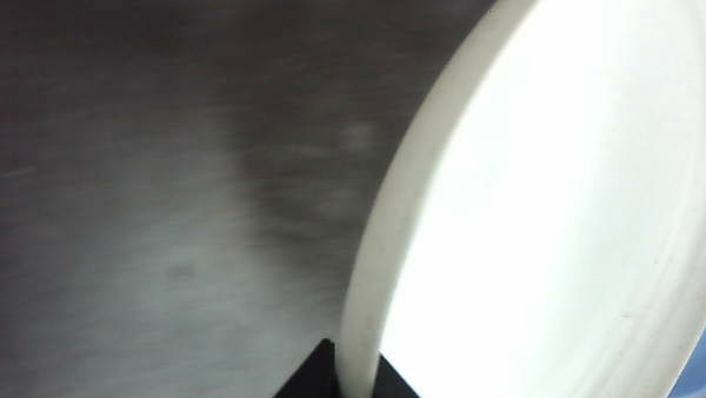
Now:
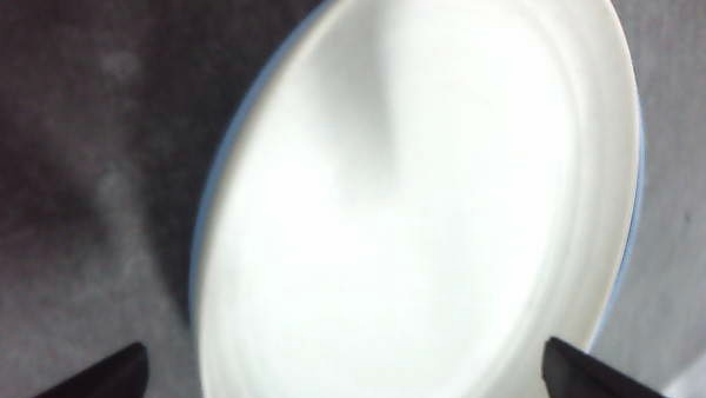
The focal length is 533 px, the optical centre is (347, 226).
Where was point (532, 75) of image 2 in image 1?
out of view
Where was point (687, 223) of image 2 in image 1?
out of view
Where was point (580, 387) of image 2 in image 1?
on the gripper
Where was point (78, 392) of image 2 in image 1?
on the gripper
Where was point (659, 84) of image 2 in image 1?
out of view
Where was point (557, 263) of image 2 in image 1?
out of view
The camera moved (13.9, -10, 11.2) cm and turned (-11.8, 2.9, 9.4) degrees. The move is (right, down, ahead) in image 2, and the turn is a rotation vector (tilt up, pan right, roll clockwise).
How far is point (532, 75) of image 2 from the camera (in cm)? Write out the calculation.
Same point in image 1: out of view, so can't triangulate
Estimated depth ~ 20.0 cm
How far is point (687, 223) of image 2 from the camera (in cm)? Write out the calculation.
Same point in image 1: out of view, so can't triangulate
Estimated depth ~ 32.4 cm
